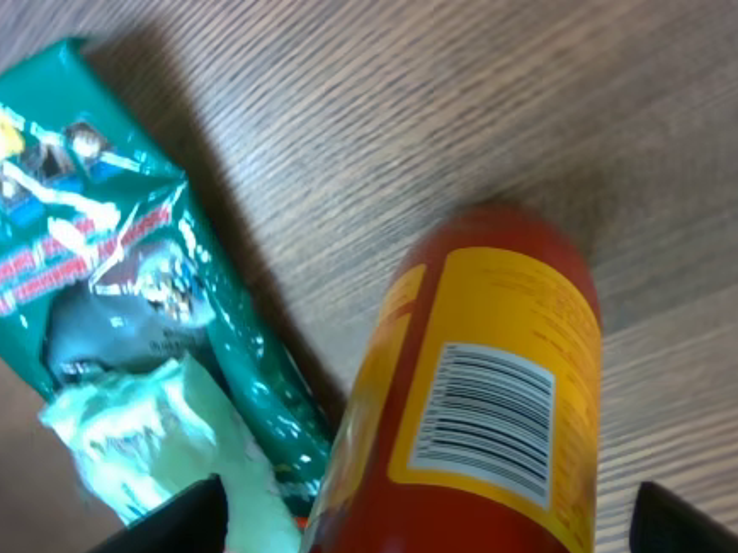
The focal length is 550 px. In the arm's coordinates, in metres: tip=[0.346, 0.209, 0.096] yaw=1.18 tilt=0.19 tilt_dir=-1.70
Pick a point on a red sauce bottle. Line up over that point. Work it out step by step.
Red sauce bottle: pixel (454, 513)
Where the gripper would land: (489, 262)
Gap right in the picture: about 0.007 m (as if seen from straight overhead; perspective puts the point's pixel left of the landing spot)
Gap up in the picture: about 0.013 m (as if seen from straight overhead; perspective puts the point's pixel below the landing spot)
Picture right, in the arm's axes = (cos(yaw), sin(yaw)) = (cos(1.18), sin(1.18)) = (0.381, 0.925)
Picture up, in the arm's axes = (-sin(yaw), cos(yaw)) = (-0.925, 0.381)
Move = gap right * picture right + gap up * picture up = 0.007 * (0.381, 0.925) + 0.013 * (-0.925, 0.381) = (-0.009, 0.011) m
New position = tip + move = (0.346, 0.209) + (-0.009, 0.011) = (0.337, 0.220) m
Length of the move = sqrt((-0.009)^2 + 0.011^2) = 0.014 m
Lined up already (within 0.02 m)? 0.014 < 0.02, so yes
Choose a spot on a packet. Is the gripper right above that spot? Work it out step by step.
Packet: pixel (50, 228)
Where the gripper would land: (489, 262)
Gap right in the picture: about -0.153 m
Gap up in the picture: about 0.009 m
Picture right, in the arm's axes = (cos(yaw), sin(yaw)) = (cos(1.18), sin(1.18)) = (0.381, 0.925)
Picture up, in the arm's axes = (-sin(yaw), cos(yaw)) = (-0.925, 0.381)
Move = gap right * picture right + gap up * picture up = -0.153 * (0.381, 0.925) + 0.009 * (-0.925, 0.381) = (-0.067, -0.138) m
New position = tip + move = (0.346, 0.209) + (-0.067, -0.138) = (0.279, 0.071) m
Length of the move = sqrt((-0.067)^2 + (-0.138)^2) = 0.153 m
Lined up (within 0.02 m)? 0.153 >= 0.02, so no
